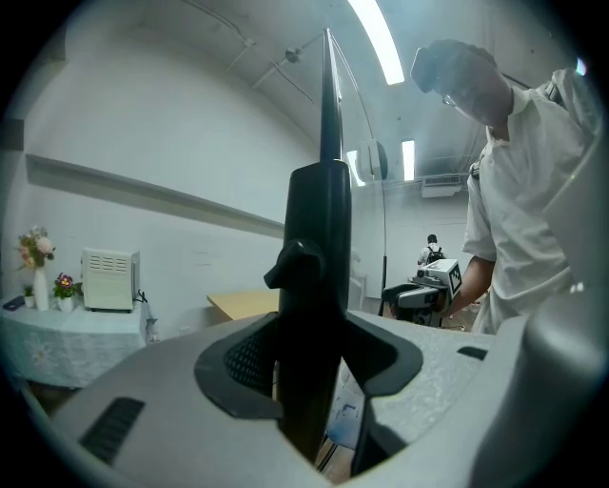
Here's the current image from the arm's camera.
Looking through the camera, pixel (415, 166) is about 284 cm away.
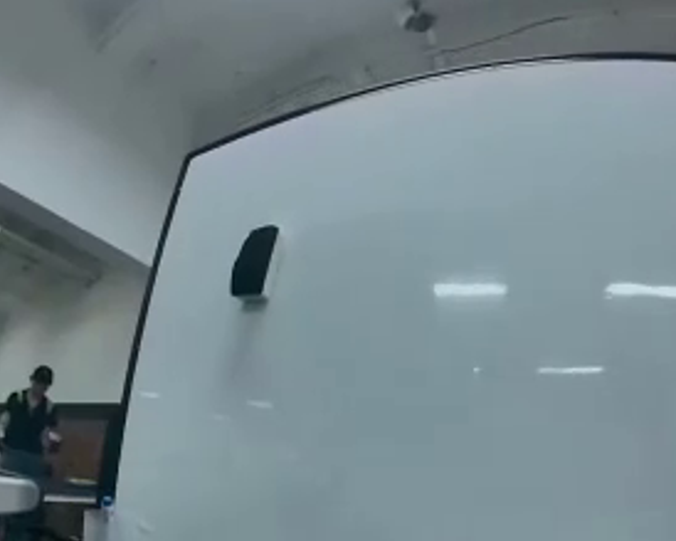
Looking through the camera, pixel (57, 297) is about 407 cm away.
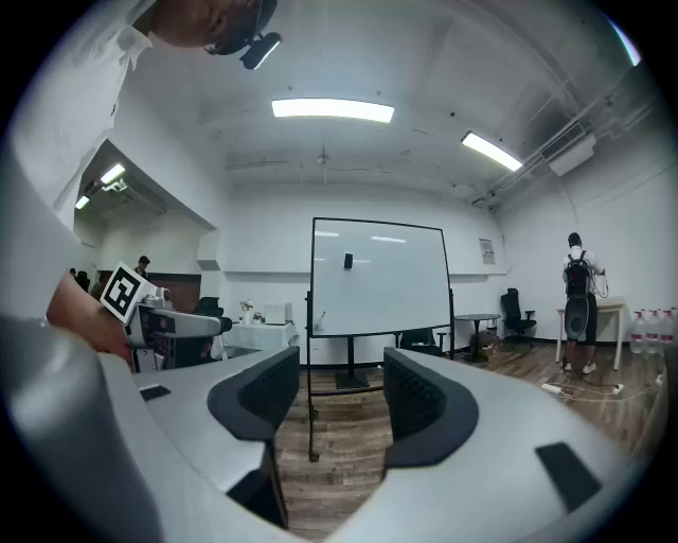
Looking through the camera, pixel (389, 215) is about 269 cm away.
